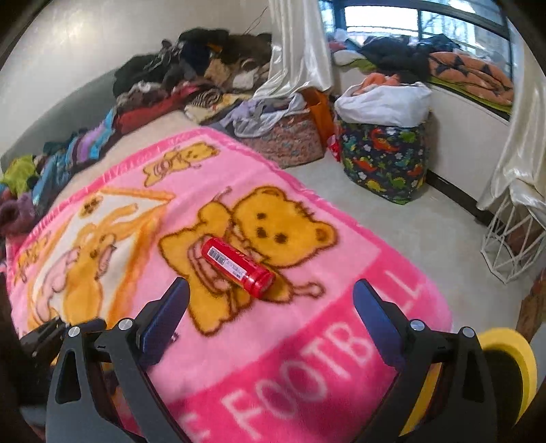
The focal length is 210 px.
<question>Now find how far the red tube at (236, 268) is from the woven basket at (286, 139). Round it.</question>
<answer>approx. 113 cm</answer>
<question>Now find how far the dinosaur-print bag at (385, 159) is from point (410, 90). Round it.</question>
<answer>approx. 38 cm</answer>
<question>Now find how far point (294, 324) is from point (114, 93). Round it.</question>
<answer>approx. 199 cm</answer>
